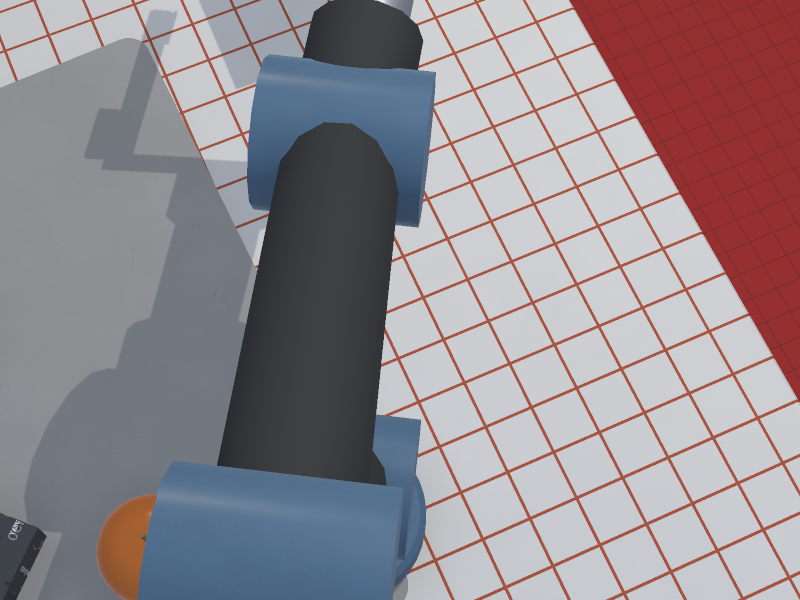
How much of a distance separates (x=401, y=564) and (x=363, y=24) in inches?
13.43

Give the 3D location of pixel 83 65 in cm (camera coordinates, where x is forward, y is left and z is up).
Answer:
(105.3, 23.7, 17.6)

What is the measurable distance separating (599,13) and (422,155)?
60.02 inches

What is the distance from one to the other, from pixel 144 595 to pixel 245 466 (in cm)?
6.8

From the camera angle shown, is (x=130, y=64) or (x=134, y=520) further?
(x=130, y=64)

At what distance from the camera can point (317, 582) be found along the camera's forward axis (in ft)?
1.641

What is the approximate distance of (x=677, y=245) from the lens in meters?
1.003

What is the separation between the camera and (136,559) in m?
0.852

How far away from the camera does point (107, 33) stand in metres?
1.065

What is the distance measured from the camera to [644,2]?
2165 millimetres

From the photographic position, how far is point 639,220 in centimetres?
101.0

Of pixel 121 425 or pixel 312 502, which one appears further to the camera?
pixel 121 425

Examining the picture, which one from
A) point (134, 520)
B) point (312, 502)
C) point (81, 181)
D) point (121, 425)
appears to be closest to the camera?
point (312, 502)

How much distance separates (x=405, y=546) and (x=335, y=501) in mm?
277

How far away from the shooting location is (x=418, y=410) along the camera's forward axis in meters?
0.955

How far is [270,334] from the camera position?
600 millimetres

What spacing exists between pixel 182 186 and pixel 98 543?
10.85 inches

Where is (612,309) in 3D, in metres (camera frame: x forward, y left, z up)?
(0.984, -0.149, -0.007)

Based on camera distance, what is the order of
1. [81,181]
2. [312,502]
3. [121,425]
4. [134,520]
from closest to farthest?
[312,502] < [134,520] < [121,425] < [81,181]

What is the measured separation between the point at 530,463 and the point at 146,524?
0.258 meters

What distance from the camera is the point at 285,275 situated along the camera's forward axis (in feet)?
2.056

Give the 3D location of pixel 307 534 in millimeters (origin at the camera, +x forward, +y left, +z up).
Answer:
(507, 33, -85)
